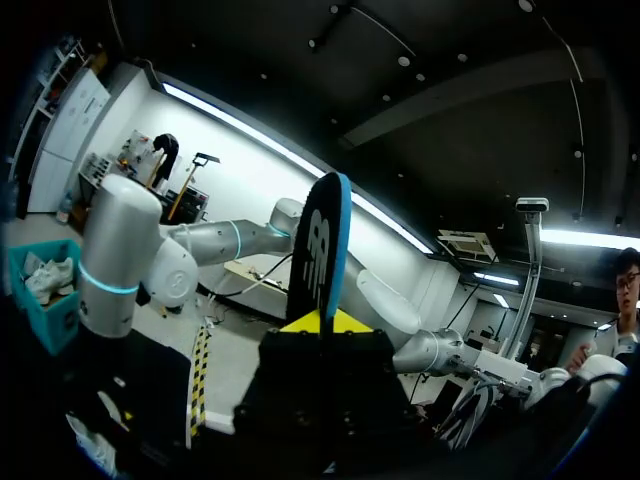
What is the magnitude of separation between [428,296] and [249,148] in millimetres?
4748

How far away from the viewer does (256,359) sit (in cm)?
200.2

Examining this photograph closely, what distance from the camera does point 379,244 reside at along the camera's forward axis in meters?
4.013

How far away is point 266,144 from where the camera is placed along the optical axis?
9.300ft

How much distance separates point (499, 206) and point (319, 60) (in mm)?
3423

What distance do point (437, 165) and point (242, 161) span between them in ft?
9.724

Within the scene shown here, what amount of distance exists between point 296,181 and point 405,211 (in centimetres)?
206.6

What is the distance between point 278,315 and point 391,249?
2534mm

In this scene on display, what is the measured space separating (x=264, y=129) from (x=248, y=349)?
2.906 m

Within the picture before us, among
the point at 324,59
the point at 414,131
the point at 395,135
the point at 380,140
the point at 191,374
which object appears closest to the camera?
the point at 191,374

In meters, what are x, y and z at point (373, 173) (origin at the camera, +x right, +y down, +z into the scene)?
(0.838, -1.060, 3.407)

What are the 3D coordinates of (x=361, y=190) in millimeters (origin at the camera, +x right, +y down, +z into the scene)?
(612, -744, 3367)

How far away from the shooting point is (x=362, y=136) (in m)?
2.570

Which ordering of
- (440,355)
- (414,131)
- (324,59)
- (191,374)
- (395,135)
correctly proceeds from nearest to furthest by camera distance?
1. (440,355)
2. (191,374)
3. (324,59)
4. (414,131)
5. (395,135)

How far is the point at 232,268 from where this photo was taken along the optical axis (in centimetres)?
254.5

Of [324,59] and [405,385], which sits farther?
[405,385]

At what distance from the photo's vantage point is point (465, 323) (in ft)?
17.036

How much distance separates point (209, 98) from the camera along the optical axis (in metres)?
2.286

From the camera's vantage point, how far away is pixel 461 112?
1.663m

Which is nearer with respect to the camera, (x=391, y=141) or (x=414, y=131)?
(x=414, y=131)

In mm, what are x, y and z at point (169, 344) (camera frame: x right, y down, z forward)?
(-1416, 995, 1345)

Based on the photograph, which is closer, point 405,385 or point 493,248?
point 405,385

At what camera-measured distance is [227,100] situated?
7.863ft
